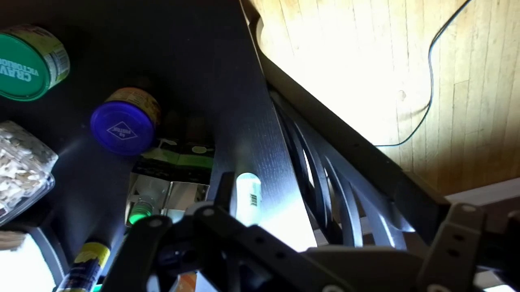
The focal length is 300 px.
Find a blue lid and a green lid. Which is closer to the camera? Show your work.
Blue lid: pixel (123, 127), depth ≈ 43.2 cm
Green lid: pixel (22, 68), depth ≈ 38.0 cm
Comparison: 38.0 < 43.2
Closer: green lid
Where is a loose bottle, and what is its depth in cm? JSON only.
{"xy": [248, 197], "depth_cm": 57.4}
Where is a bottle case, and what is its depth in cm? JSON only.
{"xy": [179, 162], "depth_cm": 46.1}
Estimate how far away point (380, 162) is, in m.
0.274
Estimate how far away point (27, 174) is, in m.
0.478
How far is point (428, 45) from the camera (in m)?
1.300
